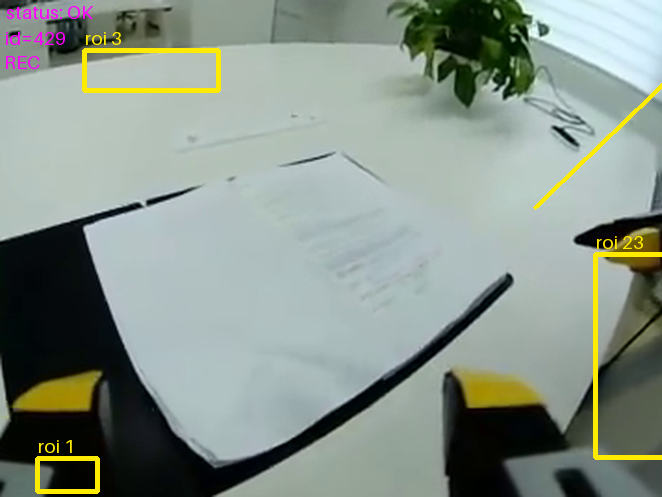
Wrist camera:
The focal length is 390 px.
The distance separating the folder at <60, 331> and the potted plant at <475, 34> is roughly 0.959 metres.
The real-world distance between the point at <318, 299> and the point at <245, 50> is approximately 0.961 metres.
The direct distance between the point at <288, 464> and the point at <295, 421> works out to 0.032 metres.
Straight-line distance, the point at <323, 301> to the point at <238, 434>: 0.144 metres.
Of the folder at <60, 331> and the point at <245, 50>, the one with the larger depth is the point at <245, 50>.
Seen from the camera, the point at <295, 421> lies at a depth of 0.257 metres.
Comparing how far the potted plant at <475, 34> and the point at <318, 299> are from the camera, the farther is the potted plant at <475, 34>.
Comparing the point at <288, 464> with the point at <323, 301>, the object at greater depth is the point at <323, 301>.
